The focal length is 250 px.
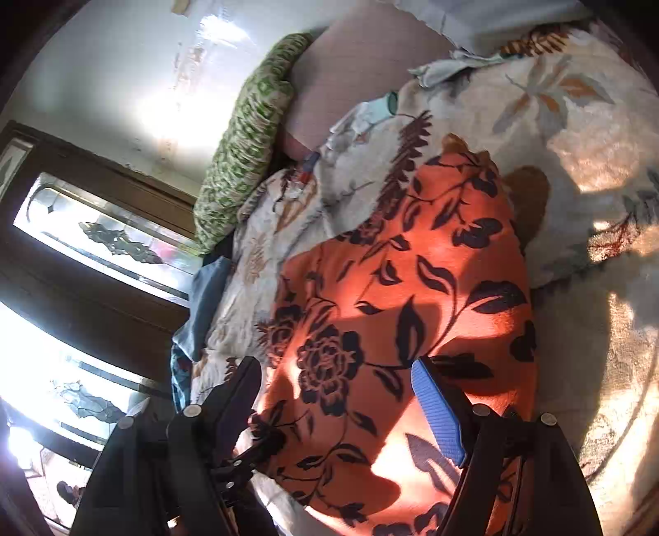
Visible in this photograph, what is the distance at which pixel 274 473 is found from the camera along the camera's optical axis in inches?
6.65

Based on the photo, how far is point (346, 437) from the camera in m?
0.137

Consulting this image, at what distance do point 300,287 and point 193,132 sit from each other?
1132 millimetres

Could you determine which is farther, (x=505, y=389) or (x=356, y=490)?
(x=356, y=490)

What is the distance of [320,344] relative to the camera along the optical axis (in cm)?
18.3

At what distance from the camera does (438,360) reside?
109mm

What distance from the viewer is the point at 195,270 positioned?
4.083 feet

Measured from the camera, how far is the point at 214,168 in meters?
0.642

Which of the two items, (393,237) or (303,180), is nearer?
(393,237)

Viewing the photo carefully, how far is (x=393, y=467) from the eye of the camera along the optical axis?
0.348 ft

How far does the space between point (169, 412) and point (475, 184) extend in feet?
4.763

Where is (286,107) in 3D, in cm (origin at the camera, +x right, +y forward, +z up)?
(-11.1, 47.2, 42.5)

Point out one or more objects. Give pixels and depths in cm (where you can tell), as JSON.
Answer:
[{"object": "window", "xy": [95, 243]}, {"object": "garment", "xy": [412, 288], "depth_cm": 13.9}]

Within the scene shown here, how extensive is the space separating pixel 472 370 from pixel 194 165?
57.14 inches

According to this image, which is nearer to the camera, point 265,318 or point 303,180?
point 265,318

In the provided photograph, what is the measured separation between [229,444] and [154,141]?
1.462 metres

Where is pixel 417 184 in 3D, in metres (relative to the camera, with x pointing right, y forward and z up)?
(0.059, 0.164, 0.076)

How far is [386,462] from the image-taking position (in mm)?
110
